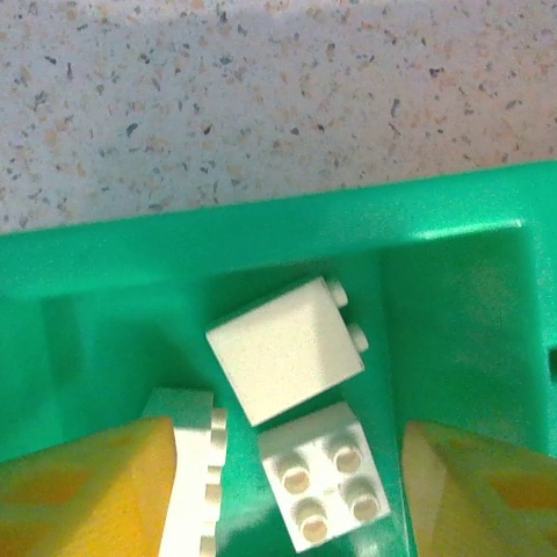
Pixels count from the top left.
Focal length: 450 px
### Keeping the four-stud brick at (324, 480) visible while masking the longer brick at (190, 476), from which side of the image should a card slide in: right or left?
Left

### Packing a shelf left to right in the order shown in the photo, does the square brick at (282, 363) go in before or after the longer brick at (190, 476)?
After

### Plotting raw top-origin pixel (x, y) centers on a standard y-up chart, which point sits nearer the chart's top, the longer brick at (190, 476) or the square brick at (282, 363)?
The longer brick

